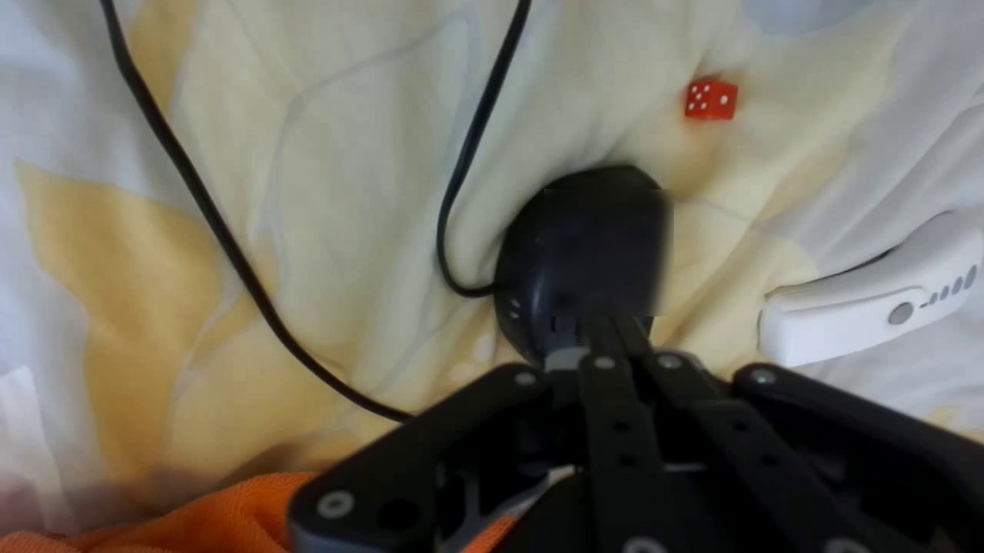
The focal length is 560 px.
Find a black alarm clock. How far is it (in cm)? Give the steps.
Position in the image: (565, 246)
Endpoints: (493, 296), (668, 222)
Size in the image = sqrt((668 - 493)**2 + (296 - 222)**2) = 190 px
Physical size ~ 7.9 cm
Depth = focal length * physical size / size in the image = 560 * 7.9 / 190 = 23.3 cm
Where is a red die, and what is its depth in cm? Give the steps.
Position in the image: (711, 100)
Endpoints: (686, 96), (735, 103)
Size in the image = sqrt((735 - 686)**2 + (103 - 96)**2) = 49 px
Physical size ~ 2.2 cm
Depth = focal length * physical size / size in the image = 560 * 2.2 / 49 = 25.1 cm
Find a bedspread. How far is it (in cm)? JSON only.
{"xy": [370, 169], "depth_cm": 21.5}
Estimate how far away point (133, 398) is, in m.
0.224
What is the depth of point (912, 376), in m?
0.381
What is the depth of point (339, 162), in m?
0.212
